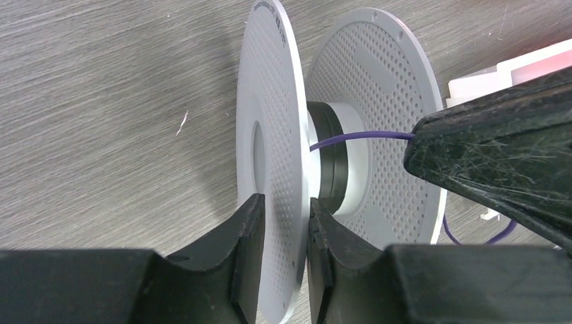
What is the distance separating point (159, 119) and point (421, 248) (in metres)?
0.282

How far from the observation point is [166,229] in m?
0.290

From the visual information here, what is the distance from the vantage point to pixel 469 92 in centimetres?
33.5

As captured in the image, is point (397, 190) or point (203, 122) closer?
point (397, 190)

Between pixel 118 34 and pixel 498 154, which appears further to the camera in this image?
pixel 118 34

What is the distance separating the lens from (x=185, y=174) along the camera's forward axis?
29.0 cm

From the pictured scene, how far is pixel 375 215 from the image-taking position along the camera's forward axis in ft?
0.581

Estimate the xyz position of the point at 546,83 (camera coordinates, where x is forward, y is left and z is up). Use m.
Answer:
(0.070, -0.061, 0.018)

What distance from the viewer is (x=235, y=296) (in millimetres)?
74

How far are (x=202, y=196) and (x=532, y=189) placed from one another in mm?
266

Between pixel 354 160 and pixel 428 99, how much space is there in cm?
5.5

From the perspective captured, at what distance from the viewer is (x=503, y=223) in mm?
415

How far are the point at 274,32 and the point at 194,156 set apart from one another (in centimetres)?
18.3

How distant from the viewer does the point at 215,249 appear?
0.080 meters

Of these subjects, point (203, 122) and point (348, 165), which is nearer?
point (348, 165)

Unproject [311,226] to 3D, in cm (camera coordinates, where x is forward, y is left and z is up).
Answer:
(11.0, -0.9, -2.3)

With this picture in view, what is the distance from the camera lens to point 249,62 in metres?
0.175
